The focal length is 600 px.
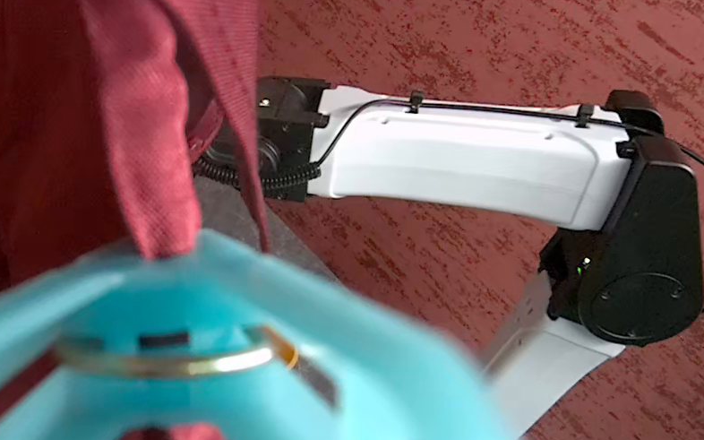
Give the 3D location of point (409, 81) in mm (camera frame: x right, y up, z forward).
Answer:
(63, 170, 886)

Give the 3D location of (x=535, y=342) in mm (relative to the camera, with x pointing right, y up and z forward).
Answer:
(110, -76, 444)

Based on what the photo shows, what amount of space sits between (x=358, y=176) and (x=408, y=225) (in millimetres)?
536

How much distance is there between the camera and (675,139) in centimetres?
78.4

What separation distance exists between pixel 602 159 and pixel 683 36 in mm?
431

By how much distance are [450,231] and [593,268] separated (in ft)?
1.651

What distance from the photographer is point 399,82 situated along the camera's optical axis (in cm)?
89.2

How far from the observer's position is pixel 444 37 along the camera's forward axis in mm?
854

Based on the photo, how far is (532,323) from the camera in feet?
1.473

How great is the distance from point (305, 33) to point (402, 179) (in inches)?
23.16

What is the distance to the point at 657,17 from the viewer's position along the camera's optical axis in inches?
30.16

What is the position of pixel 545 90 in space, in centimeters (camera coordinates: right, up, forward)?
(20.4, 13.6, 82.3)

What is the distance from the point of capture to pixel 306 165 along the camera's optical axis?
1.299 feet

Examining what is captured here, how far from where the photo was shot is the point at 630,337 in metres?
0.420

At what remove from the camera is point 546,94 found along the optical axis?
82.4cm

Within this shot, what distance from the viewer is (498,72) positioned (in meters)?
0.838

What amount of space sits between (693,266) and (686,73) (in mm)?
422
